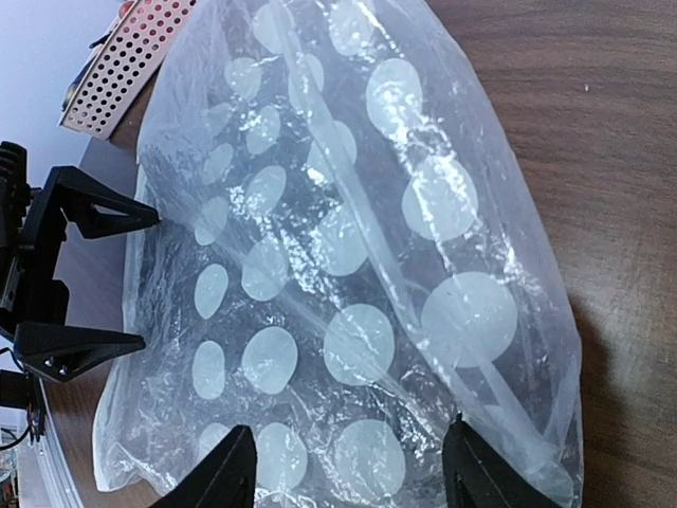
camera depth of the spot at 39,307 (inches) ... 7
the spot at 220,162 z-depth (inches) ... 8
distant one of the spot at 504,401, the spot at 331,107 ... spot at 331,107
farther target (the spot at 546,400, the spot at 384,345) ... spot at 384,345
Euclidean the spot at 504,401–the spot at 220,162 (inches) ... 8
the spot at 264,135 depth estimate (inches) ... 7
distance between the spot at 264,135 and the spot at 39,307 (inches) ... 7
